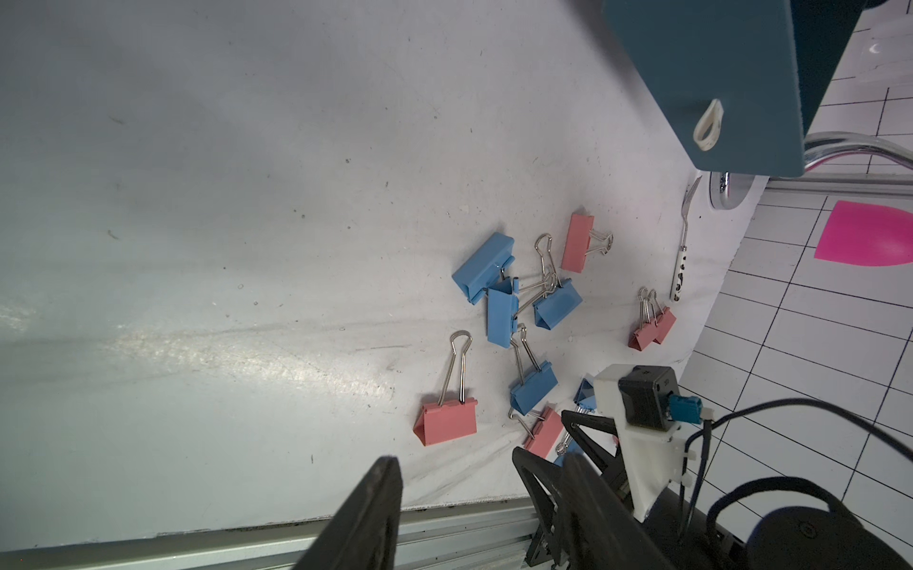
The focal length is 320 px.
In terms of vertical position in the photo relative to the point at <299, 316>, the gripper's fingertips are further down.
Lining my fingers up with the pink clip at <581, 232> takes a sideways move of 4 in to the right.
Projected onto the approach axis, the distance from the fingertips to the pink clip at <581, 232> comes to 9 in.
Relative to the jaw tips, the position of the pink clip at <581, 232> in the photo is higher.
